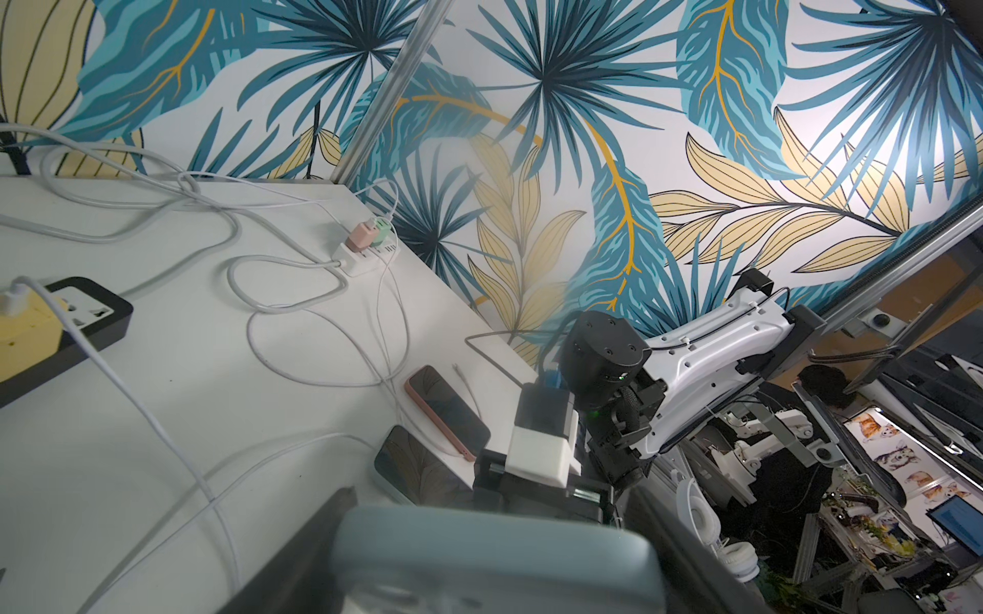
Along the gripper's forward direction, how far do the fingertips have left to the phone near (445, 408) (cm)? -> about 34cm
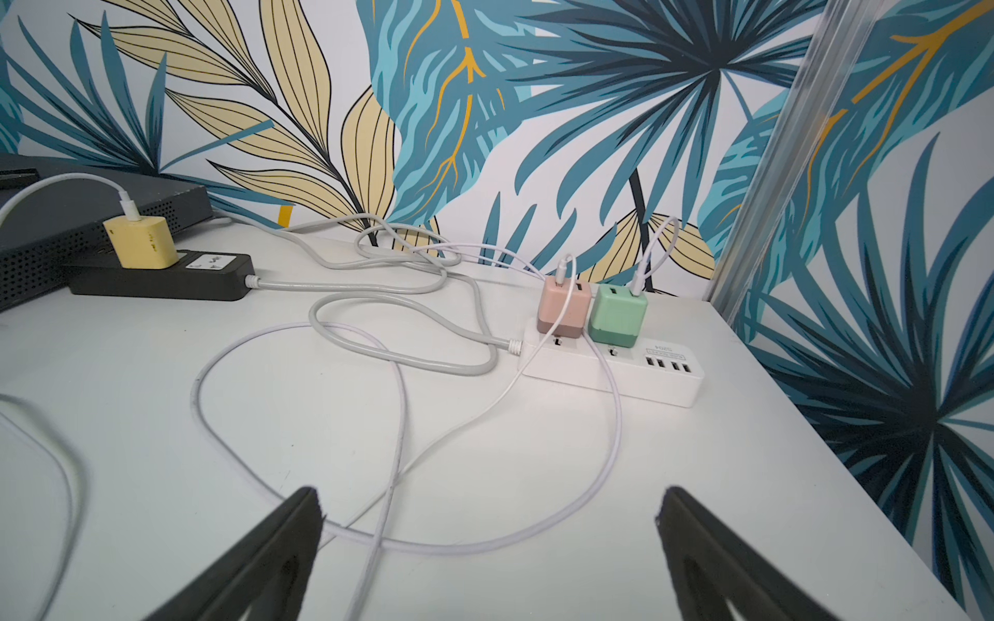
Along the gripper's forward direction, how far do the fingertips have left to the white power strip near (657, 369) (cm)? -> about 19cm
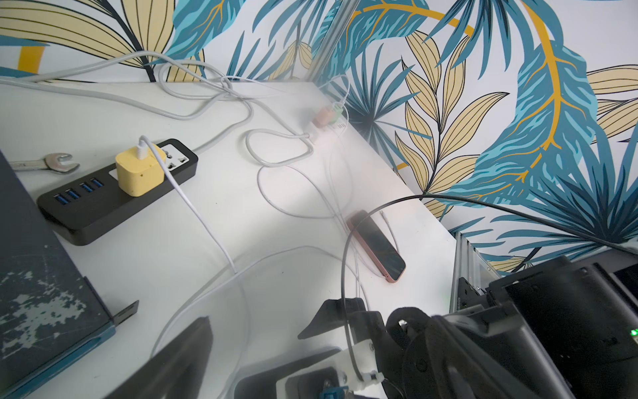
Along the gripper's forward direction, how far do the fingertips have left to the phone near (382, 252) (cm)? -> about 31cm
